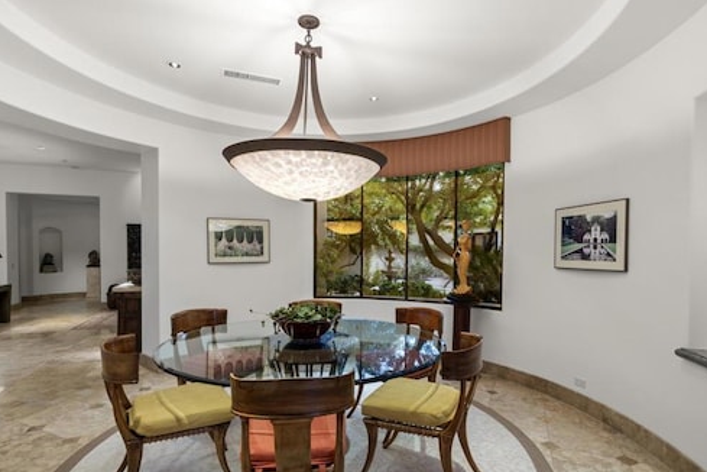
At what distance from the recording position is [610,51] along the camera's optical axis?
2.93 m

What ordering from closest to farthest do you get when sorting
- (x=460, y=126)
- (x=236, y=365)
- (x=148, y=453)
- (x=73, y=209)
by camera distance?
(x=236, y=365)
(x=148, y=453)
(x=460, y=126)
(x=73, y=209)

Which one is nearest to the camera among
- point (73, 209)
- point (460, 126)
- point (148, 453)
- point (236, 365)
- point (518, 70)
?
point (236, 365)

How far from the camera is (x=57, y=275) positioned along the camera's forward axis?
10701 millimetres

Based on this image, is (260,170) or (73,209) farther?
(73,209)

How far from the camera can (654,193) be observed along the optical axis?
2.80 meters

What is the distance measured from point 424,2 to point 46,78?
130 inches

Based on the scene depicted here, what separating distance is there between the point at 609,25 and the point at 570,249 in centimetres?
180

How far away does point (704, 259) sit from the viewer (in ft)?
8.09

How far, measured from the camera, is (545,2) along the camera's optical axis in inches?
106

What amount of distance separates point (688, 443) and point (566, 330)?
134 cm

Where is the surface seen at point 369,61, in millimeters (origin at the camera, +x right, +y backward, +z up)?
(141, -3546, 1510)

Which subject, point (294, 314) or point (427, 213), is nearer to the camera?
point (294, 314)

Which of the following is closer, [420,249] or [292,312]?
[292,312]

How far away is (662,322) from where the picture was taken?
2.68 meters

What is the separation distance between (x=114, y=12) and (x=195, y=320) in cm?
248

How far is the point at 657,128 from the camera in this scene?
2816mm

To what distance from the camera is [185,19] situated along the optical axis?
295 cm

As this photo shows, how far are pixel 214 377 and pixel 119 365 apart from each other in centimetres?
48

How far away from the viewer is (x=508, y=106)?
402 centimetres

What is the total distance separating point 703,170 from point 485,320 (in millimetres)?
2573

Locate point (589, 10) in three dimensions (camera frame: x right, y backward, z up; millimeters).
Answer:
(1598, -2757, 1514)

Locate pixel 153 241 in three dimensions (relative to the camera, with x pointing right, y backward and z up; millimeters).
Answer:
(-2385, -4747, -73)
